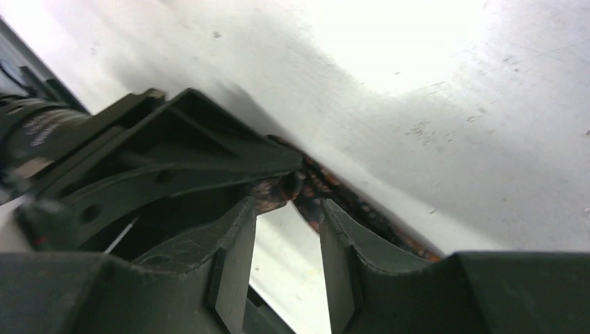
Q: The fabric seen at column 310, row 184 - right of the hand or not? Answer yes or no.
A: yes
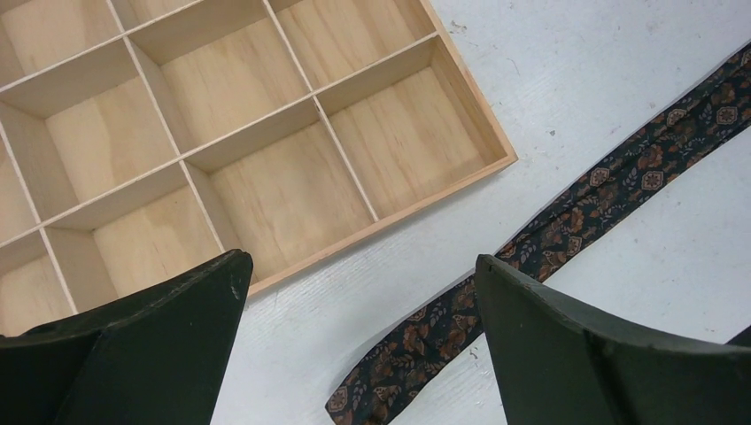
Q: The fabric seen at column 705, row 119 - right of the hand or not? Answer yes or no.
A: yes
